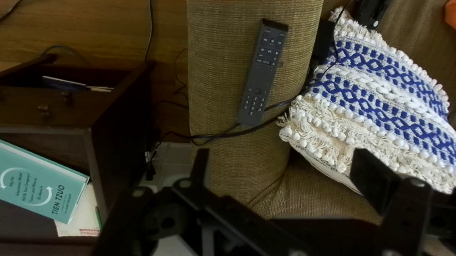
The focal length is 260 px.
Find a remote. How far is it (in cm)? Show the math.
Position in the image: (264, 72)
Edges: (249, 124), (275, 22)
Size in the image = sqrt((275 - 249)^2 + (124 - 22)^2) = 105 px
Actual size: about 17.9 cm
Depth = focal length * actual size / size in the image = 260 * 17.9 / 105 = 44.3 cm
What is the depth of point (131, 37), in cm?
107.3
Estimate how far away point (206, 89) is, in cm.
48.9
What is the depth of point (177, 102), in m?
1.20
